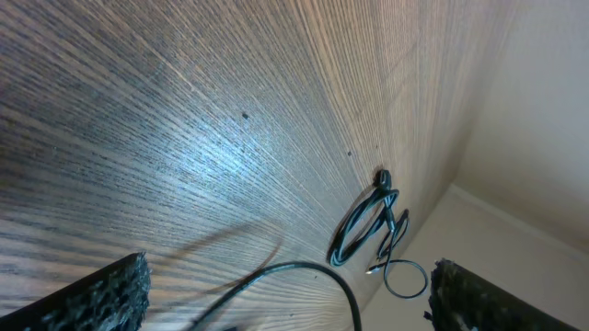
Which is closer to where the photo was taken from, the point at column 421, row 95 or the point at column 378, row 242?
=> point at column 421, row 95
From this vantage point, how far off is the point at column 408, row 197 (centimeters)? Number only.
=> 54.8
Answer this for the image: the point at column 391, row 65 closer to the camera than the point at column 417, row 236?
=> yes
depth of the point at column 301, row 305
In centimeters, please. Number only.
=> 37.9
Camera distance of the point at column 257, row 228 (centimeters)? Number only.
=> 19.8
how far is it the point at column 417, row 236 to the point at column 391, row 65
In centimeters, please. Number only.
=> 95.5
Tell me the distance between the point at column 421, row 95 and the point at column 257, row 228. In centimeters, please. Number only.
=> 22.8
